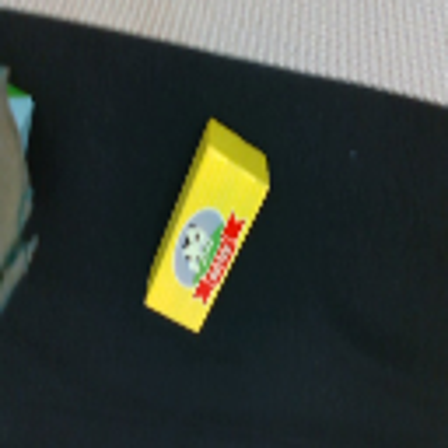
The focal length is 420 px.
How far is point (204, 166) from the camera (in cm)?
20.2
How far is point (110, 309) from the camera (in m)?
0.266
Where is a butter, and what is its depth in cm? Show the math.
Pixel: (225, 187)
Endpoints: (172, 212), (241, 240)
Size in pixels = sqrt((241 - 172)^2 + (240 - 212)^2) = 74 px
True size: about 3.7 cm
Depth = focal length * true size / size in pixels = 420 * 3.7 / 74 = 21.0 cm
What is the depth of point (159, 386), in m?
0.298
